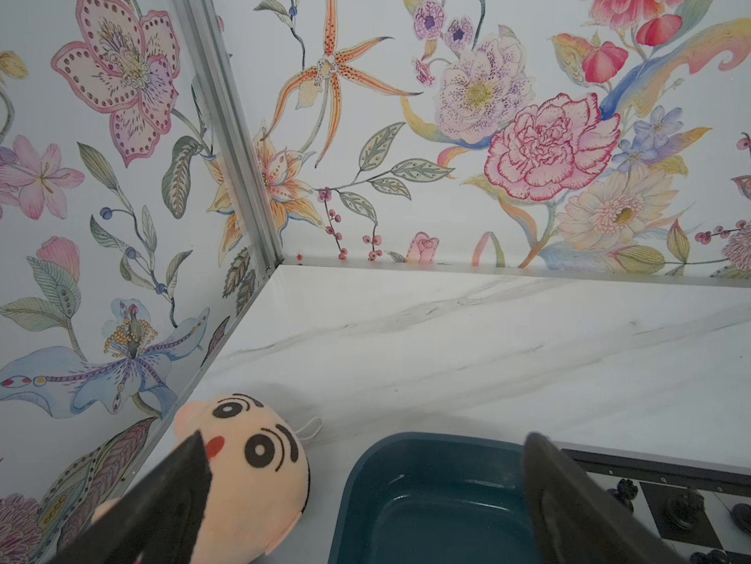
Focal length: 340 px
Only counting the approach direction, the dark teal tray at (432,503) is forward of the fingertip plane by 10.1 centimetres.
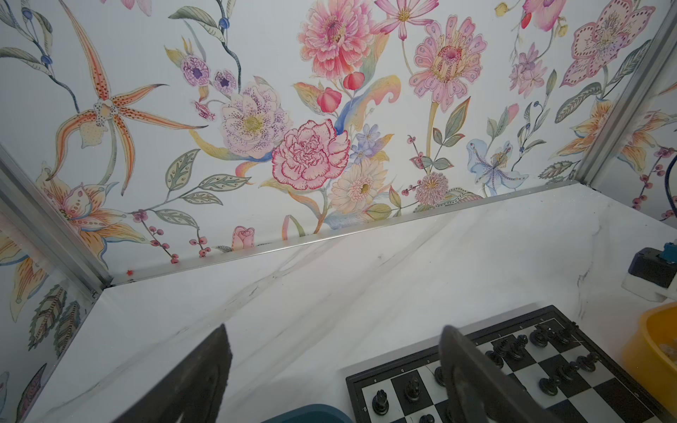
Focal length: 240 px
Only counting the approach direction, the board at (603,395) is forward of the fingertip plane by 8.2 centimetres.
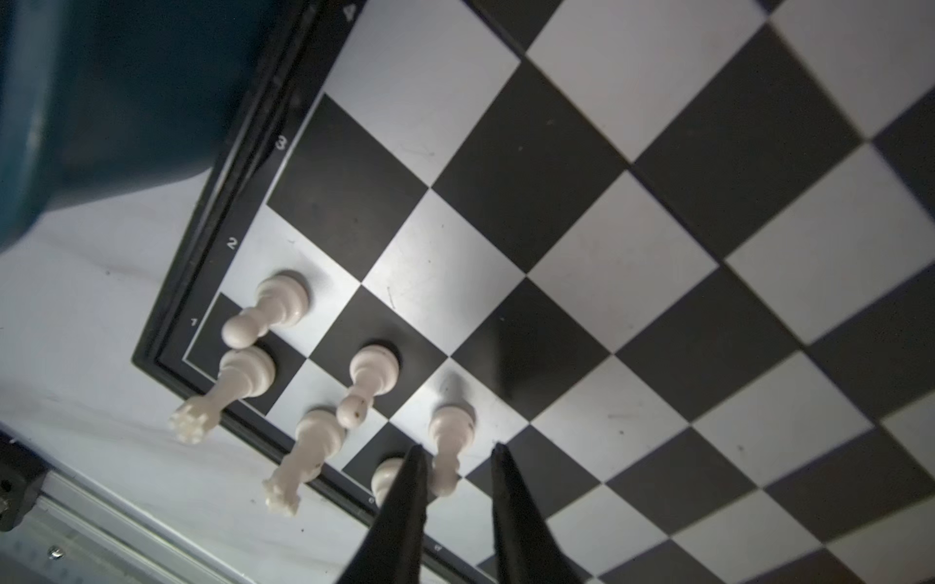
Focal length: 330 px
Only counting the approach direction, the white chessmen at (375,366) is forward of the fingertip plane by 1.9 centimetres.
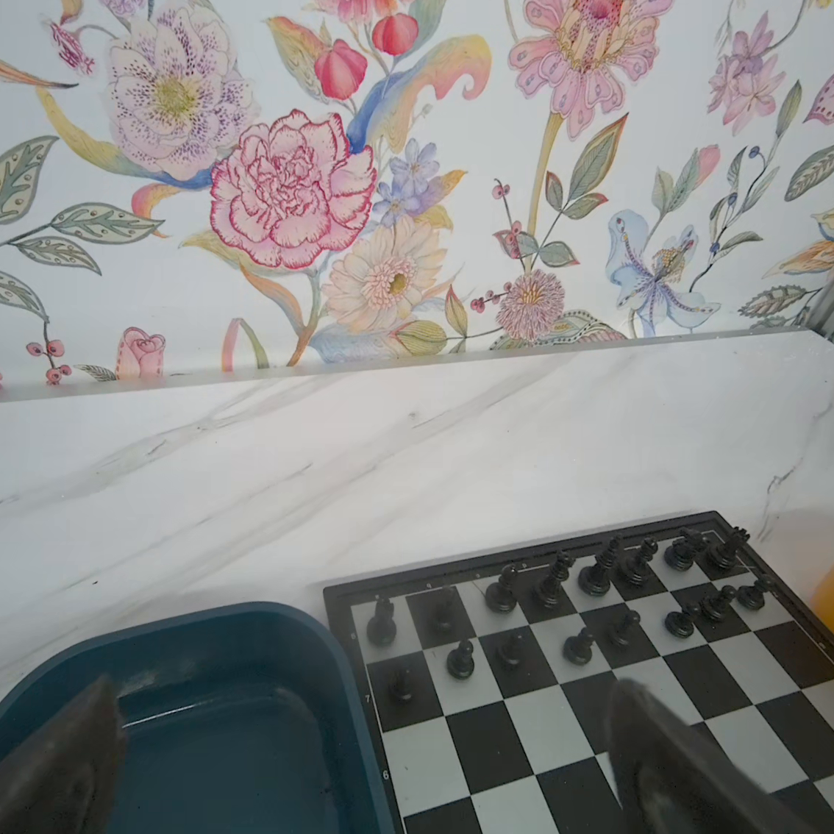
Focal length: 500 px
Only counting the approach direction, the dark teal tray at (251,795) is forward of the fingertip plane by 8.7 centimetres.
